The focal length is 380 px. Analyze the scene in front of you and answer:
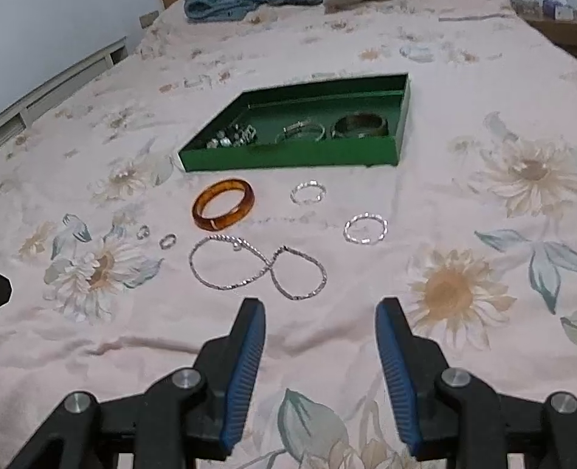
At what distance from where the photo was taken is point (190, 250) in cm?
37.8

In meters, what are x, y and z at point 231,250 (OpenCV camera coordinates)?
(-0.056, 0.016, 0.365)

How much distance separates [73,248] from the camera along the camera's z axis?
0.436 meters

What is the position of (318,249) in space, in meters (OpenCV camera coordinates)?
(0.027, 0.013, 0.335)

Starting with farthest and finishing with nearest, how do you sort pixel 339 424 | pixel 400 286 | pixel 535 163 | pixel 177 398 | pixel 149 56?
pixel 149 56
pixel 535 163
pixel 400 286
pixel 339 424
pixel 177 398

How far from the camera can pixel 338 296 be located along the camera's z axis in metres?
0.288

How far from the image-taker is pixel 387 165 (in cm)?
40.3

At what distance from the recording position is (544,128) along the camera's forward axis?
37.2 cm

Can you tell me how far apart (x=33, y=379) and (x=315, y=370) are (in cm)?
29.0

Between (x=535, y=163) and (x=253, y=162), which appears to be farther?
(x=253, y=162)

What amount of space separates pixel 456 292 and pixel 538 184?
0.529ft

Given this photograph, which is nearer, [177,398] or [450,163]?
[177,398]

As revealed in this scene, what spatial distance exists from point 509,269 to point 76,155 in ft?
2.740

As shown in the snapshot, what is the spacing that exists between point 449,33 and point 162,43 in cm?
133.3

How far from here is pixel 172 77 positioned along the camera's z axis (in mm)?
1031

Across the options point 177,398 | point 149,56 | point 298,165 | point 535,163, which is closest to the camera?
point 177,398

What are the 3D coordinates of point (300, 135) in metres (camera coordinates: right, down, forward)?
(0.016, -0.138, 0.511)

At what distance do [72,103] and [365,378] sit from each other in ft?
4.853

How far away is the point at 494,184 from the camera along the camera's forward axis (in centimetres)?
32.5

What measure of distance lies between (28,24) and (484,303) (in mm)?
2321

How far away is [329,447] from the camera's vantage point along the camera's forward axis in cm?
20.4

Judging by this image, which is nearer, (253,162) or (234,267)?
(234,267)

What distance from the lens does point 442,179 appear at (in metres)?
0.354
